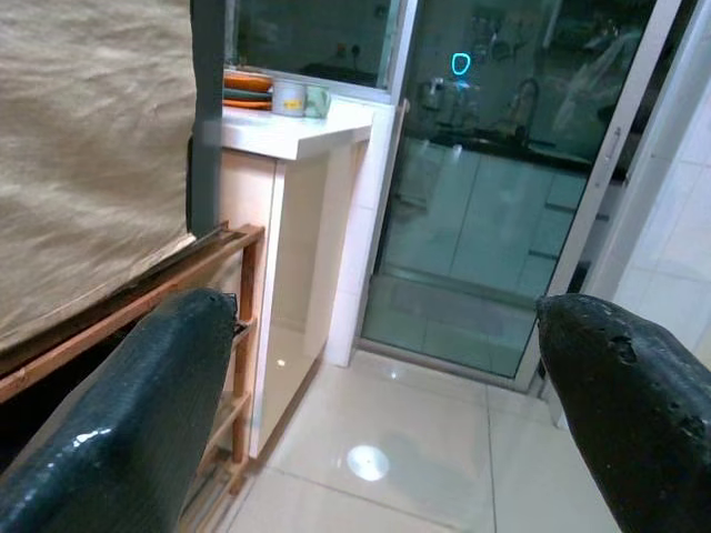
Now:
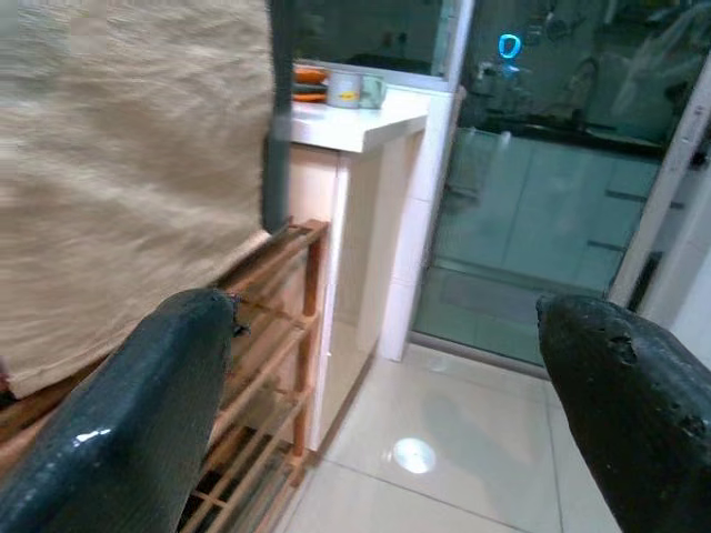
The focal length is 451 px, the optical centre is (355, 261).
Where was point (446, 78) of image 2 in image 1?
[389, 91]
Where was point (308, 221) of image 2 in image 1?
[243, 226]
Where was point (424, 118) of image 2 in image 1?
[368, 128]
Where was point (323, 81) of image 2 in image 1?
[269, 89]
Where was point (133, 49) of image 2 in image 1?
[28, 47]
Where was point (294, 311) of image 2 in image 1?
hidden
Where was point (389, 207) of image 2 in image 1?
[335, 214]
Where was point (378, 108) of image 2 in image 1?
[323, 117]
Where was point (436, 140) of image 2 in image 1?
[380, 150]
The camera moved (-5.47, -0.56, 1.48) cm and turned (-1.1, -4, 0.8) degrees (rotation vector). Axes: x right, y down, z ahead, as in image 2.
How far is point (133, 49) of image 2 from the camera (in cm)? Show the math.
In image 1: (28, 47)
Lens distortion: small
Corrected for the turn = (28, 47) rotated by (1.1, 4, -0.8) degrees = (68, 51)
Shift in x = 68 - 133 = -65 px
Pixels from centre = 68 - 355 = -287 px
Depth = (focal length · move right - pixels from centre · move ahead) / shift = (451 · (-5.47) - (-287) · 1.48) / (-65) = (-2466.97 - (-424.76)) / (-65) = -2042.21 / (-65) = 31.4 cm
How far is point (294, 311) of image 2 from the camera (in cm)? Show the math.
In image 1: hidden, so can't triangulate
Depth by eye ≈ 81.6 cm
